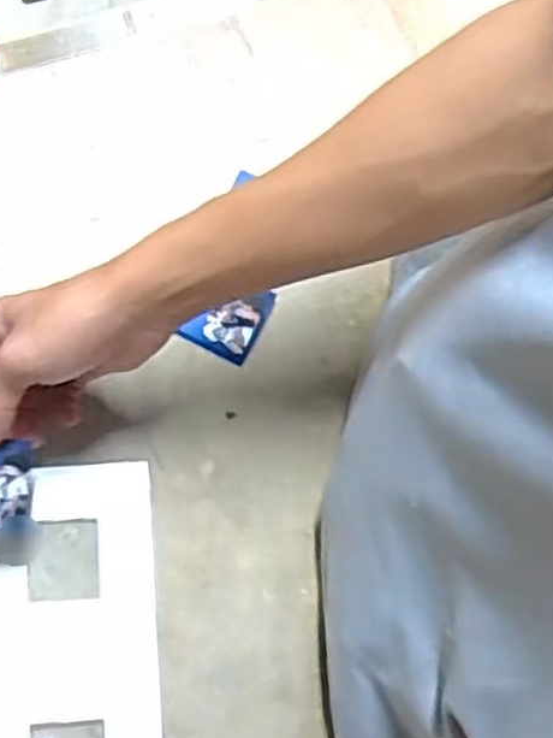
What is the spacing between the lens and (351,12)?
1.993ft

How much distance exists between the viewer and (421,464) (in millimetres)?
408

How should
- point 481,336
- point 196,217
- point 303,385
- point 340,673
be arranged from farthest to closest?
point 303,385 → point 340,673 → point 196,217 → point 481,336

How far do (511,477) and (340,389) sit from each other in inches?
8.39

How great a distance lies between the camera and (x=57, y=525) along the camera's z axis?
0.511 meters

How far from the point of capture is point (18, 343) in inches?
16.63

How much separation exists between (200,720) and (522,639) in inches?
8.67

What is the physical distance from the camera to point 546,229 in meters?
0.405

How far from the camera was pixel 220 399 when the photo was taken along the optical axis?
1.768 ft

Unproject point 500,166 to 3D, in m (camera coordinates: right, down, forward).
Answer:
(0.091, -0.084, 0.378)

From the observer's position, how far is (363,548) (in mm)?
451

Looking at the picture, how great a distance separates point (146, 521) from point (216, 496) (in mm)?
43

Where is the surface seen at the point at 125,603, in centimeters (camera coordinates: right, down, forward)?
(-8.5, 13.0, 50.6)

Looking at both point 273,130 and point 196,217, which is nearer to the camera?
point 196,217

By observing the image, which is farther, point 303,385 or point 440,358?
point 303,385

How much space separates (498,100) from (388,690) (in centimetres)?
27.7

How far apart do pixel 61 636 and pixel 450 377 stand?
261 millimetres

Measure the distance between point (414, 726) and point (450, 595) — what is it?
83 millimetres

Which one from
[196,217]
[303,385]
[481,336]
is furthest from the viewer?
[303,385]

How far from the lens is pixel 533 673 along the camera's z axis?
0.342 m

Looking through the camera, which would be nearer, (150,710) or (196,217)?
(196,217)

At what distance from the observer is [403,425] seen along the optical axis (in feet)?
1.378

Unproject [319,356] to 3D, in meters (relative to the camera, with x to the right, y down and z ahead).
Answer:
(0.025, -0.008, 0.554)
